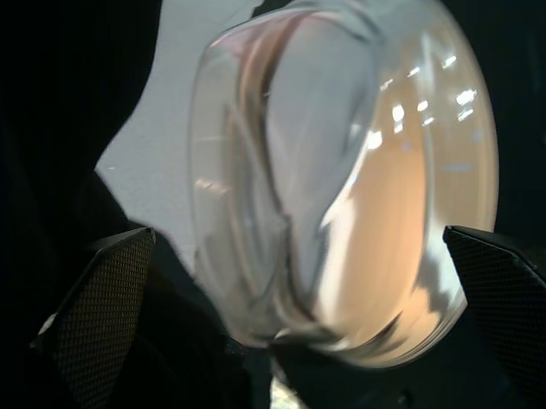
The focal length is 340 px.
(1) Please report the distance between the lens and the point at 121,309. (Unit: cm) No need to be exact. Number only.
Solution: 9
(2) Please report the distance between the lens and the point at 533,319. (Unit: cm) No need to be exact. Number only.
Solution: 7
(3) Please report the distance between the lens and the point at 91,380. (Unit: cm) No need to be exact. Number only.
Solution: 7
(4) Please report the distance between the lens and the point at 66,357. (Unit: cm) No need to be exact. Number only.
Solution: 6
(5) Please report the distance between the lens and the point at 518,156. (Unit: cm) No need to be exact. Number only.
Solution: 12
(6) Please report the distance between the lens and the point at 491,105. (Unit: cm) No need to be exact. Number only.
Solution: 13
